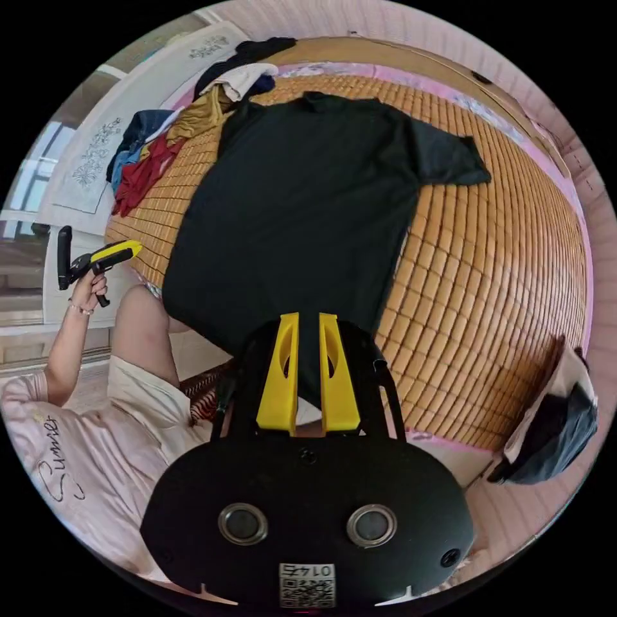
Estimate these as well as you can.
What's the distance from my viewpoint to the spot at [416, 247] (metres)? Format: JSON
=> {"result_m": 0.21}
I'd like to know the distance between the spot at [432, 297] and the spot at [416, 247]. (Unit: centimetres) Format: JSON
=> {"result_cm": 7}
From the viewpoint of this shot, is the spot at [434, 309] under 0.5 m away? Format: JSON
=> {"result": true}
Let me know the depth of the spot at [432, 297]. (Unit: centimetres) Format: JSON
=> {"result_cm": 21}
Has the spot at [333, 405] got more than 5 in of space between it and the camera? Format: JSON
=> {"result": false}
